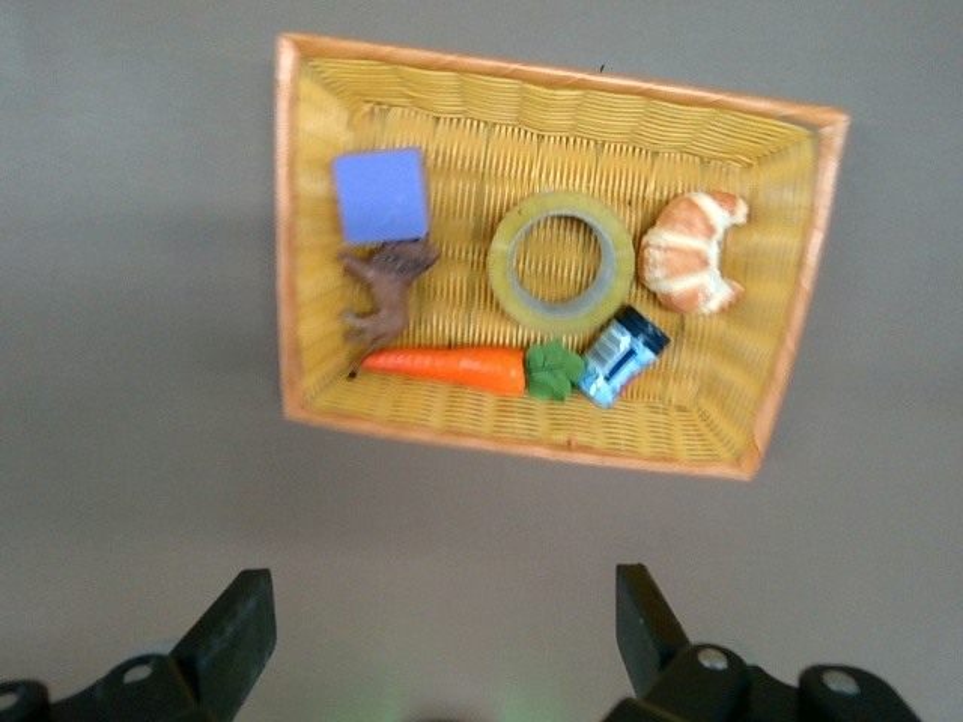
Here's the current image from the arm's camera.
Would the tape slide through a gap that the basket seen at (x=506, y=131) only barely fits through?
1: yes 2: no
1
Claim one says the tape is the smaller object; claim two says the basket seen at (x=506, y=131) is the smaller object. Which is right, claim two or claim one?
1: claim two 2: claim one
2
